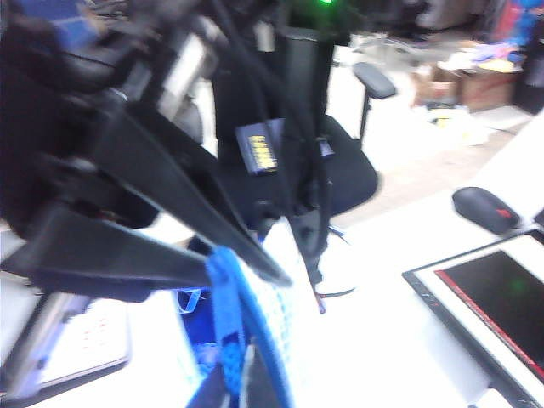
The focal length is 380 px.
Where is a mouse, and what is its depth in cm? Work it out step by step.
Location: (484, 206)
Opposite edges: (455, 192), (515, 226)
Size in the image = √((515 - 455)² + (226 - 192)²) = 69 px
Physical size ≈ 10.7 cm
Distance = focal length × physical size / size in the image = 380 × 10.7 / 69 = 58.9 cm
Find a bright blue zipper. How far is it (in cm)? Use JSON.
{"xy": [225, 315], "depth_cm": 10.1}
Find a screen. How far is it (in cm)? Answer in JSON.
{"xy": [501, 297], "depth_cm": 48.8}
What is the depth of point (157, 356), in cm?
49.4
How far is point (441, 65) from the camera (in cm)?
270.5
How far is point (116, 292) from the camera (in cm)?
16.2
